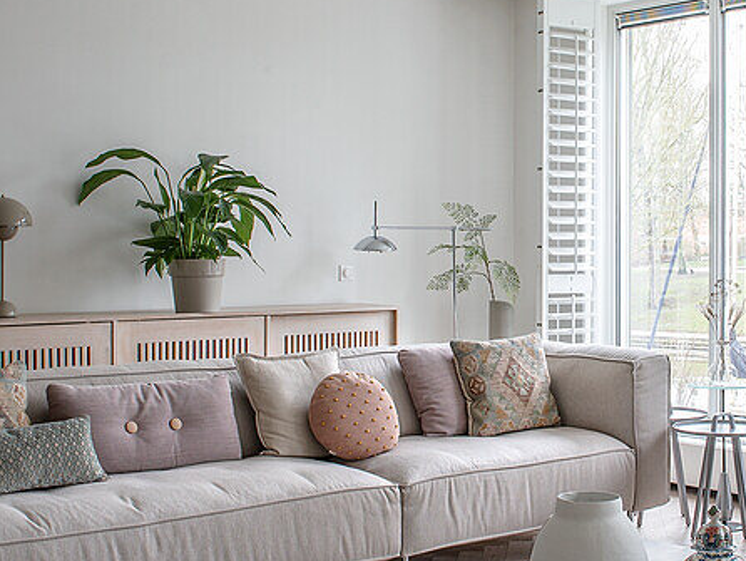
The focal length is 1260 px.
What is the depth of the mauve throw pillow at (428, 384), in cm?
478.1
